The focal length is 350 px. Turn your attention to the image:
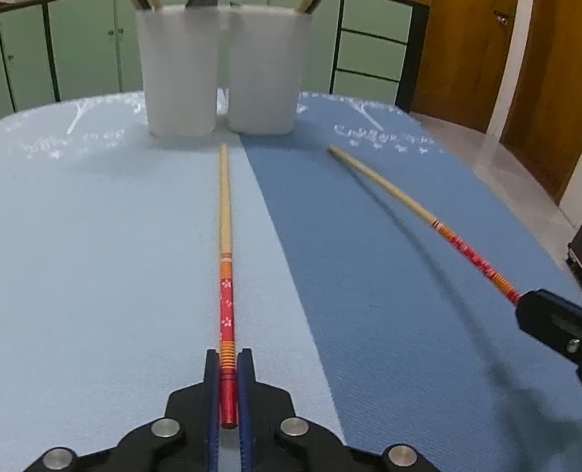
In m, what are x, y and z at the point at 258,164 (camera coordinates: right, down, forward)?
(-0.025, -0.058, 0.278)

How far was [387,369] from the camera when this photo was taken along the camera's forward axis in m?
0.148

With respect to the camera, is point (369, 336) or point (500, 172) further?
point (500, 172)

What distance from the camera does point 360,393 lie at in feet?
0.447

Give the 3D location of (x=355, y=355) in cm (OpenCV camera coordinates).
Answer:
(3.1, 5.3, 15.2)

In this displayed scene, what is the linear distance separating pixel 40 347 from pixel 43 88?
2.185m

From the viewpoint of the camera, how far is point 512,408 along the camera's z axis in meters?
0.137

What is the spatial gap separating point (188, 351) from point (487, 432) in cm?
14.6

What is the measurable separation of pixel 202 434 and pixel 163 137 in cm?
28.4

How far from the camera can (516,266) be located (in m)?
0.230

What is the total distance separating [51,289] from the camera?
149 millimetres

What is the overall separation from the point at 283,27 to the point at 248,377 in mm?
272

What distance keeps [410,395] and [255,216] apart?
0.459 feet

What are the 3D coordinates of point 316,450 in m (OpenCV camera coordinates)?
(0.007, 0.046, 0.065)

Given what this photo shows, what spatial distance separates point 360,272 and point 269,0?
1.792m

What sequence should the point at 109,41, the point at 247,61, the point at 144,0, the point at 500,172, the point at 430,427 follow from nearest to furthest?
1. the point at 430,427
2. the point at 144,0
3. the point at 247,61
4. the point at 109,41
5. the point at 500,172

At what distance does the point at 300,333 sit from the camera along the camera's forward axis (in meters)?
0.157

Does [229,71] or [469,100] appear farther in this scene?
[469,100]

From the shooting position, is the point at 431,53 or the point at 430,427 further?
the point at 431,53

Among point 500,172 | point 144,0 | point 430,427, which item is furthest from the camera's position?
point 500,172

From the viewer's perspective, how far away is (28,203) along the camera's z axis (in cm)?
20.3

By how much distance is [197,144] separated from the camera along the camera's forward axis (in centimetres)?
29.3

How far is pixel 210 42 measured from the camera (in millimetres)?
257
